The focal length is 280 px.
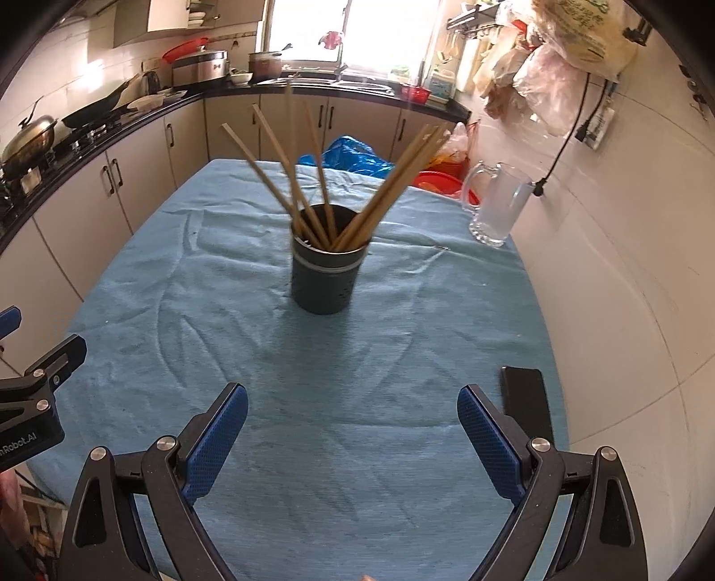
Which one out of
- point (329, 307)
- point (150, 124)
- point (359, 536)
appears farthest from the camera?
point (150, 124)

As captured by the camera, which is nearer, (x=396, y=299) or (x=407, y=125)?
(x=396, y=299)

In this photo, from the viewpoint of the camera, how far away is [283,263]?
0.354m

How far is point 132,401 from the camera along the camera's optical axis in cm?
20.5

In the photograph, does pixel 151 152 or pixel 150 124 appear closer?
pixel 150 124

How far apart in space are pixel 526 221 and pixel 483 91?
1.765ft

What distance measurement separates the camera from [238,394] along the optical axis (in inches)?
4.02

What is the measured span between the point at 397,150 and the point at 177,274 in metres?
1.327

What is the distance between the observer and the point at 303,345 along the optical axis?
0.946ft

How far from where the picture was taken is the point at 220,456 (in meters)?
0.079

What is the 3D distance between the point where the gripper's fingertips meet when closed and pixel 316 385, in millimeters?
145

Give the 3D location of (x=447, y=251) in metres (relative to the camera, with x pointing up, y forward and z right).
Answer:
(0.095, 0.428, 0.158)

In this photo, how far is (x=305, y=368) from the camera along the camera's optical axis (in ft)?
0.895

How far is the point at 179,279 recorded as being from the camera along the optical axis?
30.8cm

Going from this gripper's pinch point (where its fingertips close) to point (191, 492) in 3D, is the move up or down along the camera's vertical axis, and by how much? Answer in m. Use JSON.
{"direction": "down", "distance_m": 0.017}

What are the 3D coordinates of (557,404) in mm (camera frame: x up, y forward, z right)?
(-133, 284, 283)

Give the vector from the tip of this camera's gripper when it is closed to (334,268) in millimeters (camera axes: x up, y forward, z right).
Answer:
(74, 124, -18)

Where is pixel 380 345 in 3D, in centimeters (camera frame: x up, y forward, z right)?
(-4.1, 30.4, 3.2)

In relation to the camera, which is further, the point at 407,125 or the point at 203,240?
the point at 407,125

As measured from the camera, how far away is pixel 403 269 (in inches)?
15.13

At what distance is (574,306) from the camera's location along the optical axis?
42.9cm

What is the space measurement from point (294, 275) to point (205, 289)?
0.123m

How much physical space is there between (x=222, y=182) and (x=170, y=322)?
0.333 metres

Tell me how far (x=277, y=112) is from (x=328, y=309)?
4.475 feet

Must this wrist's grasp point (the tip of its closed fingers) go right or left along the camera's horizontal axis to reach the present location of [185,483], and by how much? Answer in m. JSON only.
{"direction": "left", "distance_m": 0.049}

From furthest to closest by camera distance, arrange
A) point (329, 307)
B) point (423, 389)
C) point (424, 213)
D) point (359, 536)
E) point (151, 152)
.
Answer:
point (151, 152)
point (424, 213)
point (329, 307)
point (423, 389)
point (359, 536)

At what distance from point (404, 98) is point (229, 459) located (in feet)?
5.175
